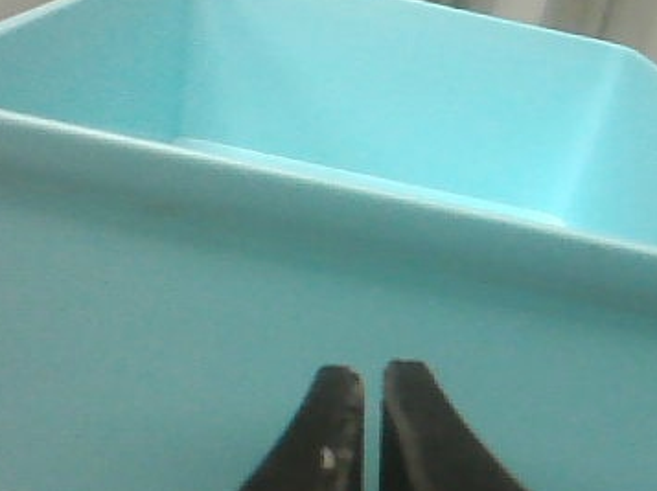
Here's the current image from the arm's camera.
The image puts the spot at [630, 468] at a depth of 20.9 centimeters.
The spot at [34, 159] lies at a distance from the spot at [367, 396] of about 11.1 centimeters.
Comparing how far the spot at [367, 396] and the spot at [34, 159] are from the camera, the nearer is the spot at [367, 396].
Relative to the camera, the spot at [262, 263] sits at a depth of 19.3 centimeters.
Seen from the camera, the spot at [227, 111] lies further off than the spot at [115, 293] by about 29.0 centimeters.
